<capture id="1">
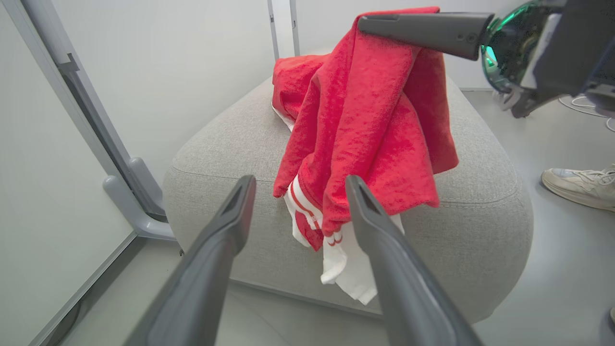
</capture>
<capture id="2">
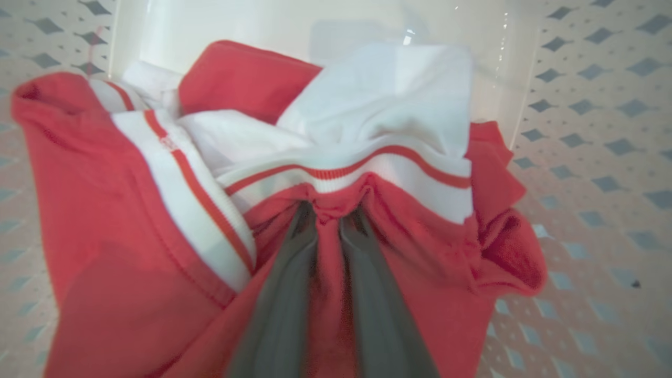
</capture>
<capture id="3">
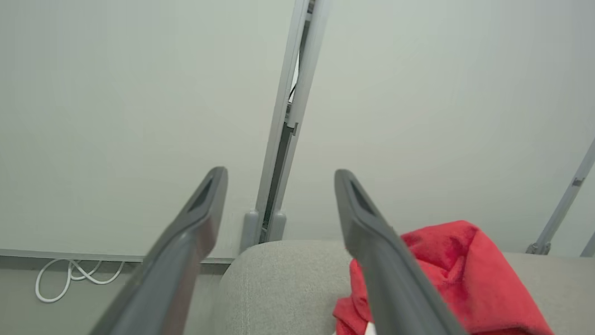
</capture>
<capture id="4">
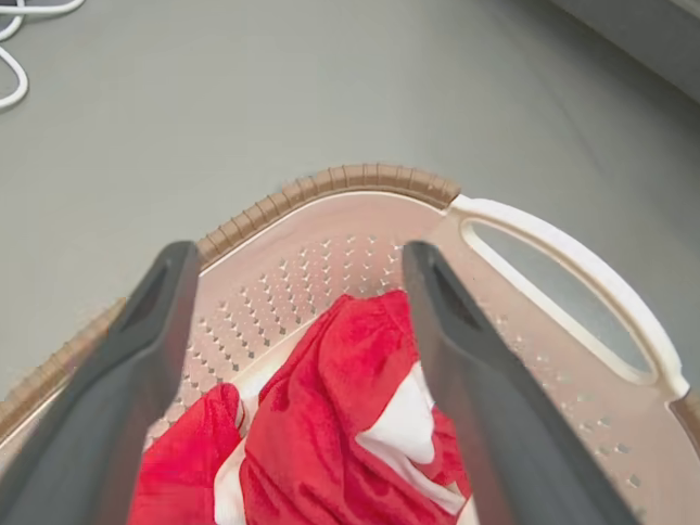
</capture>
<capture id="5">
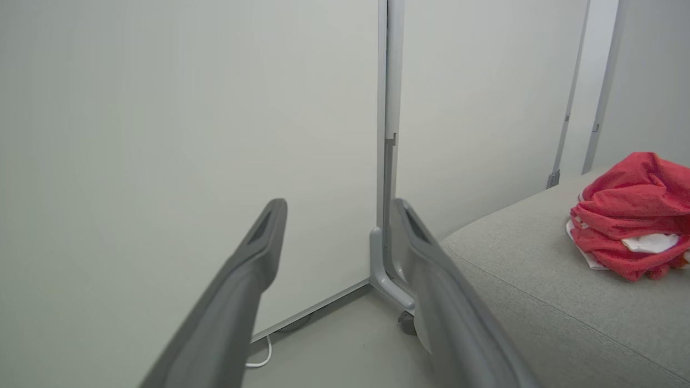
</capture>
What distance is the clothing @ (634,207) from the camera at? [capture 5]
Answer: 34.7 cm
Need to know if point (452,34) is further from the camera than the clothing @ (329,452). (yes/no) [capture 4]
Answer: Yes
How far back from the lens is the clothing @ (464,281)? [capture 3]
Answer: 24.9 cm
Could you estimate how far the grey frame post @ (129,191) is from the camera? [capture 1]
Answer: 60.7 cm
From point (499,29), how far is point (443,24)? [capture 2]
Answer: 2.5 cm
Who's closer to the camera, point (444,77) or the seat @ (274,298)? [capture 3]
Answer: The seat @ (274,298)
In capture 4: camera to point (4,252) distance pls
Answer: 38.6 cm
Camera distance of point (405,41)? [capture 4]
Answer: 47.5 cm
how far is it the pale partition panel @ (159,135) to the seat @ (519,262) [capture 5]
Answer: 62.1 cm
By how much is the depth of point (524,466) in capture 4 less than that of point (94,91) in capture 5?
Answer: 32.3 cm
